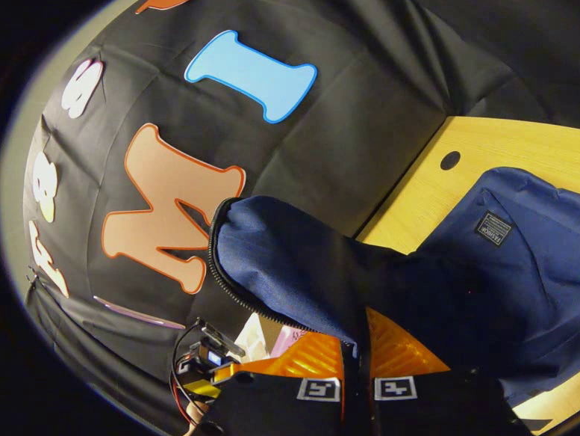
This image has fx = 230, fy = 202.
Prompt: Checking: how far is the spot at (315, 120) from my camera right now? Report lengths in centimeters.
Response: 35.0 cm

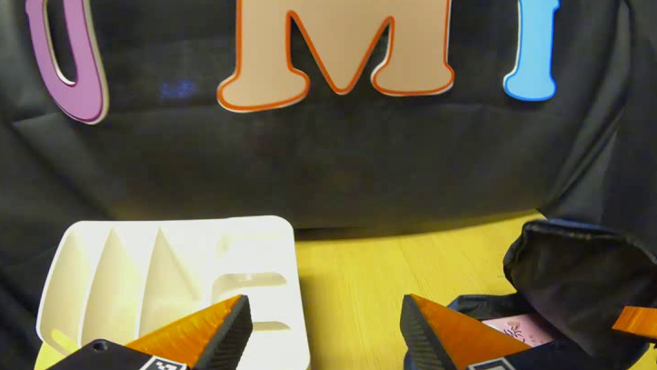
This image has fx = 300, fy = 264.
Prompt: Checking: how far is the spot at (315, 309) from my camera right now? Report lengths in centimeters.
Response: 45.6 cm

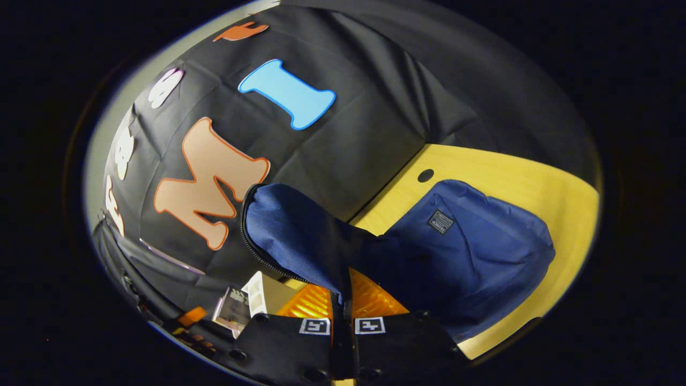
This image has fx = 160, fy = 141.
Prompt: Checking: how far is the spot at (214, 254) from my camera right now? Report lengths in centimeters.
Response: 36.7 cm

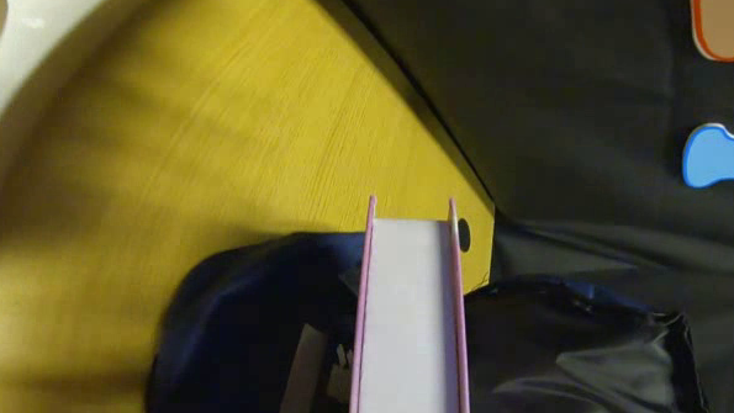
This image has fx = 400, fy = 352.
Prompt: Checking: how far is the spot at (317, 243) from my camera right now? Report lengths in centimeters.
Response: 25.2 cm

